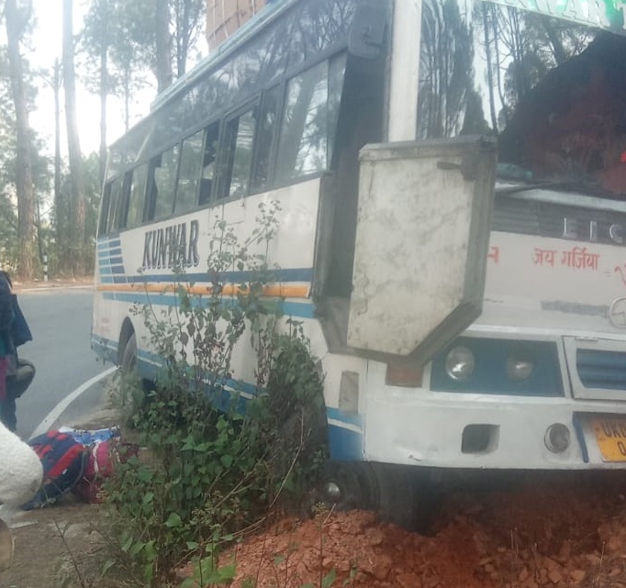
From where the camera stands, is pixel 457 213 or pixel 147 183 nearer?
pixel 457 213

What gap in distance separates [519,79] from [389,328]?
58.4 inches

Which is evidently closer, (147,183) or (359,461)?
(359,461)

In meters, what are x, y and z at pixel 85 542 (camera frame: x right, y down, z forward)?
(-1.36, 1.49, 5.68)

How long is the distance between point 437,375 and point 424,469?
603 millimetres

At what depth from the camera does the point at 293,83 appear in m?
5.47

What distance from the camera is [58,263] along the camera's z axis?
31992 millimetres

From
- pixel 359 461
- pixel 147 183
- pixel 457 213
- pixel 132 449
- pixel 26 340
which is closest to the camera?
pixel 457 213

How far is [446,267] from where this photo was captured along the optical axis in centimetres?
372

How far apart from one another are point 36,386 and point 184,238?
5.64 meters

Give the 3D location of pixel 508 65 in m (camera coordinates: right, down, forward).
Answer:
(0.93, -1.09, 4.51)

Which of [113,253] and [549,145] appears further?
[113,253]

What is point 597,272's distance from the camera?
4504 mm

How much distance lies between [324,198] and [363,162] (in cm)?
72

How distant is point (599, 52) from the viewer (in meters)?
4.80

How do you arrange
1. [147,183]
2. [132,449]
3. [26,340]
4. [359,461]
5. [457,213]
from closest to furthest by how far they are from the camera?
1. [457,213]
2. [359,461]
3. [132,449]
4. [26,340]
5. [147,183]

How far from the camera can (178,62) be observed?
94.2 ft

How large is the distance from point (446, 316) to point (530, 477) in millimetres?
1565

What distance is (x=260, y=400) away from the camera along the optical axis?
508 centimetres

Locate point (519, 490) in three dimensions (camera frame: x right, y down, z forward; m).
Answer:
(1.09, 1.04, 5.02)

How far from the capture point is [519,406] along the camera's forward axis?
418cm

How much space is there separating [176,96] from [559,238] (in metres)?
5.13

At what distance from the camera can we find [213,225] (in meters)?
6.69
